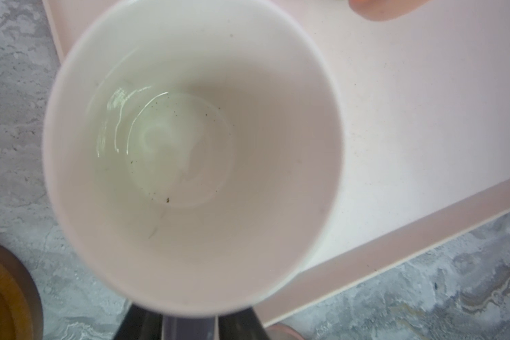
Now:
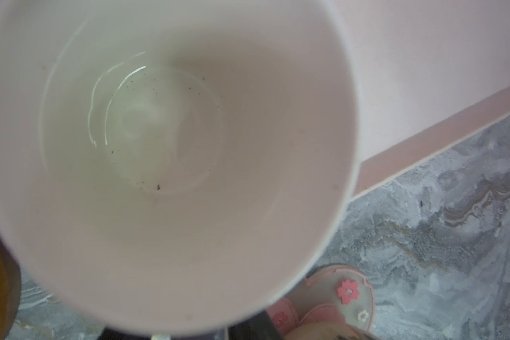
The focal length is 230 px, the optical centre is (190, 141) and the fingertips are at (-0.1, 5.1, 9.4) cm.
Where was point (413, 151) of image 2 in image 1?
[426, 232]
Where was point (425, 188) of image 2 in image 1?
[439, 270]
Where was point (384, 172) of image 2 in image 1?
[396, 253]
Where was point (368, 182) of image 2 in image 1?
[379, 263]
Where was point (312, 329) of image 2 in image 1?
out of view
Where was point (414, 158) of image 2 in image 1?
[428, 240]
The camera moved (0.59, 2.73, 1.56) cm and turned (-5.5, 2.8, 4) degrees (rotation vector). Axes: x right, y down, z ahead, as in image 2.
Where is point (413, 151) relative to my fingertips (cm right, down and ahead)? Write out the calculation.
Match in image 1: (426, 232)
Lens distortion: small, but non-square pixels can throw off triangulation
Depth ≈ 16.2 cm
Right of the camera = (x - centre x) · depth / focal length = (413 - 190) · 16.2 / 230 = 15.7 cm
Down from the camera = (y - centre y) · depth / focal length = (151 - 141) · 16.2 / 230 = 0.7 cm
From the fingertips = (right, down, depth) - fingertips = (15.7, 0.7, 16.2) - (-0.1, 5.1, 9.4) = (15.8, -4.4, 6.8) cm
Would the fingertips close on that exact spot? no
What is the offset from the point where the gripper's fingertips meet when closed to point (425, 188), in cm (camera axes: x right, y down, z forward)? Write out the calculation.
Match in image 1: (439, 270)
Lens distortion: small, but non-square pixels can throw off triangulation
Depth ≈ 17.6 cm
Right of the camera ≈ 18.0 cm
Down from the camera ≈ 3.4 cm
From the fingertips = (right, down, depth) - fingertips = (18.0, 3.4, 17.6) - (-0.1, 5.1, 9.4) = (18.1, -1.7, 8.2) cm
Would the fingertips close on that exact spot? no
